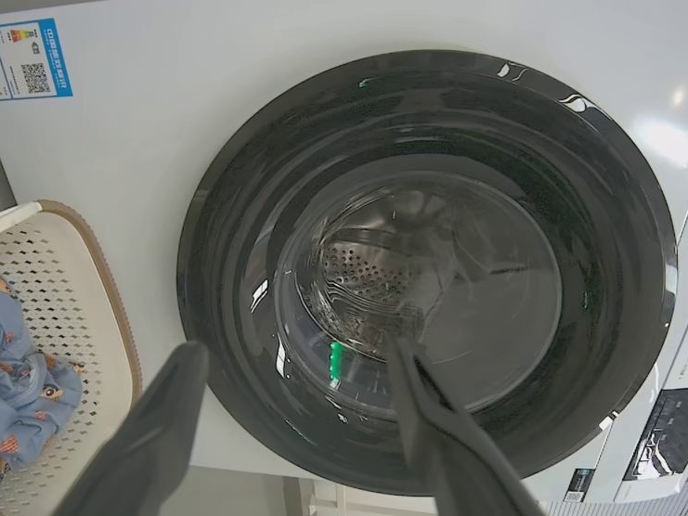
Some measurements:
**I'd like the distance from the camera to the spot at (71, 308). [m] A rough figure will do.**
Close to 0.47 m.

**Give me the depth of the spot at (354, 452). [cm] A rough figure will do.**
52 cm from the camera.

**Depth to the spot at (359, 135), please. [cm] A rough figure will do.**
The spot at (359, 135) sits about 38 cm away.

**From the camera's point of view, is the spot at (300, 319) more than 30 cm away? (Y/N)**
Y

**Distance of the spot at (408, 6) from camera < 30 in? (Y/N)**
Y

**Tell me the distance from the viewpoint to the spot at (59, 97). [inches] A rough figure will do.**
Its depth is about 16 in.

